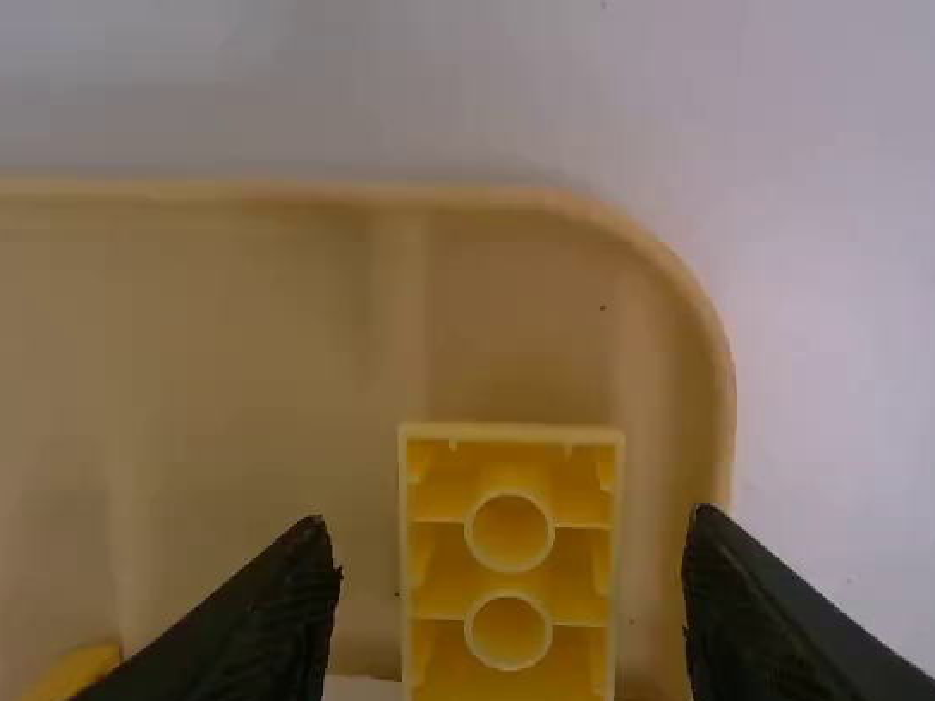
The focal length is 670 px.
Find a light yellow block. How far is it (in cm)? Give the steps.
Pixel: (507, 504)
Edges: (401, 566), (616, 566)
Apparent size = 616 - 401 = 215 px
Physical size: about 3.1 cm
Depth = focal length * physical size / apparent size = 670 * 3.1 / 215 = 9.7 cm
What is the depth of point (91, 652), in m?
0.130
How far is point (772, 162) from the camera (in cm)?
11.1
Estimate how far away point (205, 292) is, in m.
0.120
